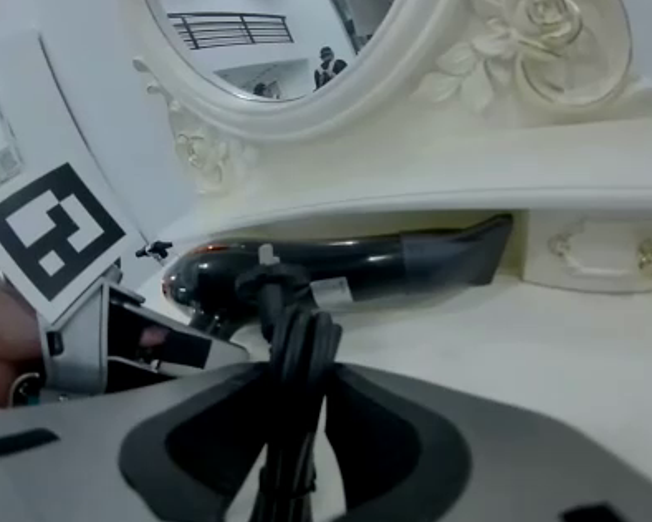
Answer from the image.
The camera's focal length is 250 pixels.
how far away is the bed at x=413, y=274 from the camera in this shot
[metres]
no bed in this image

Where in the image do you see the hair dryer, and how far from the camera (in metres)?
x=340, y=261, 0.173 meters

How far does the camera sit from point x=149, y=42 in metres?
0.268 meters

